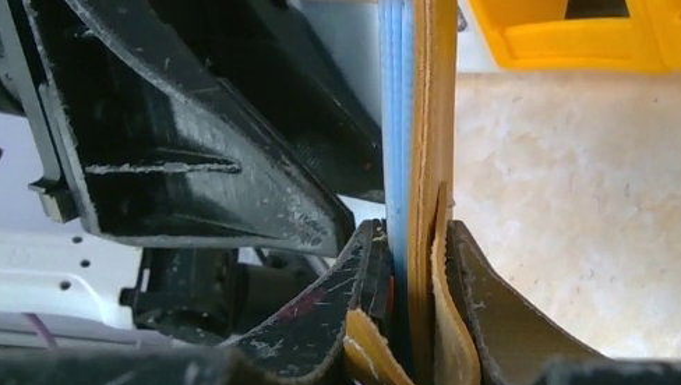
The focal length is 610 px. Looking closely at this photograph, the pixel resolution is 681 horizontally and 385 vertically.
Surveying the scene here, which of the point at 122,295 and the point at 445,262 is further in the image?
the point at 122,295

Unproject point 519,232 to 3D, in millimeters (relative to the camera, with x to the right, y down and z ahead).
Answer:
(109, 24, 358)

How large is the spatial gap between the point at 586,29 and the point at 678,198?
94 millimetres

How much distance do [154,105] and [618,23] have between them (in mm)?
210

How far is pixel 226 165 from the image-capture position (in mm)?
167

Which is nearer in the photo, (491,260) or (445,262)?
(445,262)

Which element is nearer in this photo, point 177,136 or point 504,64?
point 177,136

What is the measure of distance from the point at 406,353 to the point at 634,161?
0.240 metres

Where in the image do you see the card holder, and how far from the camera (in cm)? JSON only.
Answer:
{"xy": [440, 76], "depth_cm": 9.8}

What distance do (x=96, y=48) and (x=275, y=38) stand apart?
0.157 ft

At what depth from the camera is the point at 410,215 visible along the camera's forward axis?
10.4cm

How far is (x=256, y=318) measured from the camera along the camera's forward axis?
0.528 metres

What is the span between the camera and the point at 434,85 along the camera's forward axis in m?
0.098

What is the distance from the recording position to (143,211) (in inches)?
7.38

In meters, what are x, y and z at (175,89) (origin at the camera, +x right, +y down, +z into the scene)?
(-0.041, -0.026, 0.160)

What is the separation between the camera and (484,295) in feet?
0.307

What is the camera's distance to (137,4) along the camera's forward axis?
0.536 ft

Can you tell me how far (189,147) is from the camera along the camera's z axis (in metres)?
0.174
